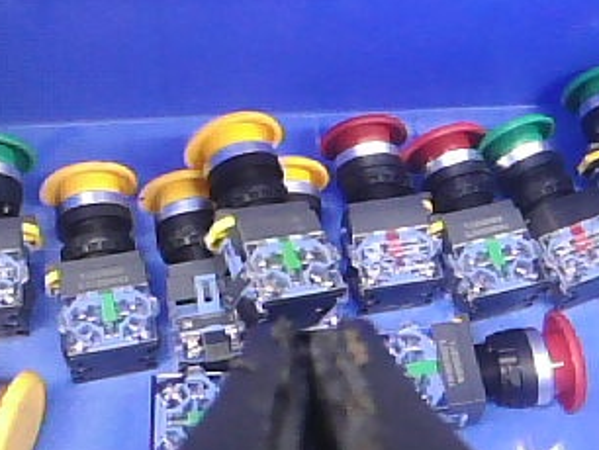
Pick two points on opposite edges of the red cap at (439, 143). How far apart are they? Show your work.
Actual span: about 3.5 cm
Edge pixels: (404, 158), (482, 127)
Apparent span = sqrt((482 - 404)^2 + (158 - 127)^2) = 84 px
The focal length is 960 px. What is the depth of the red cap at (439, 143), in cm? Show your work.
Distance from the camera = focal length * actual span / apparent span = 960 * 3.5 / 84 = 40.0 cm
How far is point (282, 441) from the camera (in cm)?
8.5
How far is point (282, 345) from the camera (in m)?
0.105
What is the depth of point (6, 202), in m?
0.369
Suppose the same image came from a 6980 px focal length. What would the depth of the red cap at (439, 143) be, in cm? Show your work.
Distance from the camera = focal length * actual span / apparent span = 6980 * 3.5 / 84 = 290.8 cm
